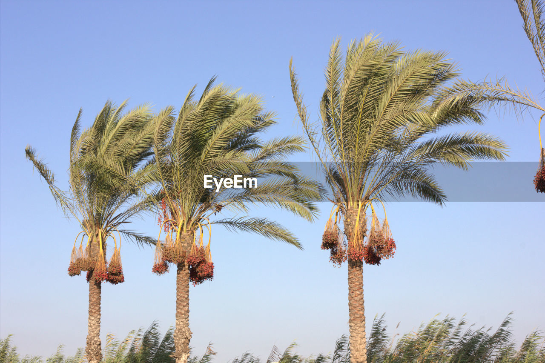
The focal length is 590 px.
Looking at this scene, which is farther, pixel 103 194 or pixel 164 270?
pixel 103 194

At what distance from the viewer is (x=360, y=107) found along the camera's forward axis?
15.3 meters

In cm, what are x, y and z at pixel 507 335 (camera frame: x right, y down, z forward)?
(769, 503, 1922)

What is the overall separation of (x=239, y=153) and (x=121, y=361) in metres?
8.86

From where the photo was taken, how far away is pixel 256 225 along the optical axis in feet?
61.8

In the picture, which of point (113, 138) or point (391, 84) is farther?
point (113, 138)

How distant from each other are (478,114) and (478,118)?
5.1 inches

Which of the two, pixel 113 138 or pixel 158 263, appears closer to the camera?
pixel 158 263

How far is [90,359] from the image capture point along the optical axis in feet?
67.1

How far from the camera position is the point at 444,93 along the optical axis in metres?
13.4

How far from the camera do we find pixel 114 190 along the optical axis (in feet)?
67.6

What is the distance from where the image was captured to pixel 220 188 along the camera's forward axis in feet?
60.1

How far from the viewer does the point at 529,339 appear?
1834 centimetres

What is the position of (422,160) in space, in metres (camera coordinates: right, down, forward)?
(3.96, -0.56, 15.54)

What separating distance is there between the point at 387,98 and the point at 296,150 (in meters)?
4.00

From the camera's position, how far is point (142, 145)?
20141 mm

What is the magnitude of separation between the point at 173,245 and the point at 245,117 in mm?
4301

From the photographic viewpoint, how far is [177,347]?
17.3 m

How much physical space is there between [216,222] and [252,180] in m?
1.78

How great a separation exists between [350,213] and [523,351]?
809cm

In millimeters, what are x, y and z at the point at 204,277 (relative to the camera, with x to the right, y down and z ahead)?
(-1998, 2801, 17156)
